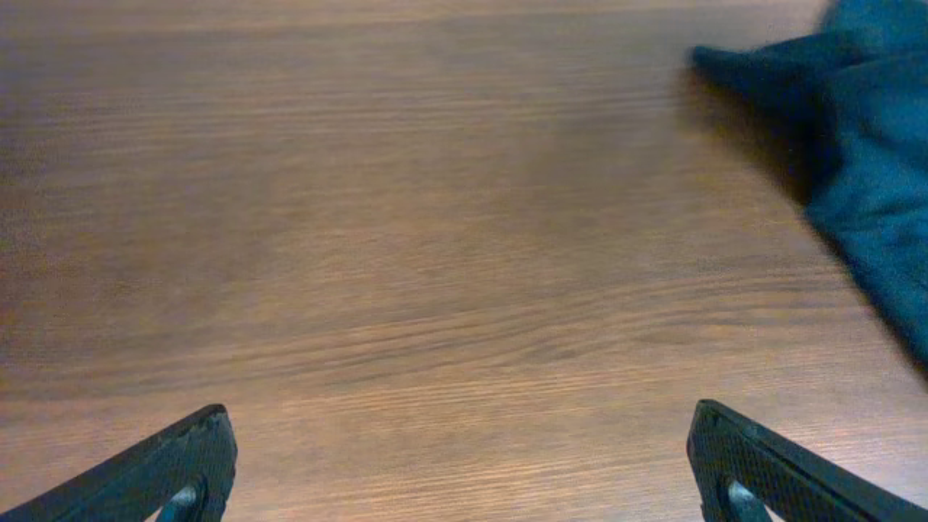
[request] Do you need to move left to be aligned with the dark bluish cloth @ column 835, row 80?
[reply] No
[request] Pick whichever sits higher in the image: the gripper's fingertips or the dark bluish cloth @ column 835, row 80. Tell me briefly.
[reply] In the image, the dark bluish cloth @ column 835, row 80 appears higher than the gripper's fingertips.
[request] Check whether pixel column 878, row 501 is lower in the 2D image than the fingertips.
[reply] Yes.
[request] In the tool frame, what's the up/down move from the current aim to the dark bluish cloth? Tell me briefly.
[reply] Offset is 4.2 cm up.
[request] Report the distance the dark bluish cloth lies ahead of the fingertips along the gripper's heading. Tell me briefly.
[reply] 29.2 cm.
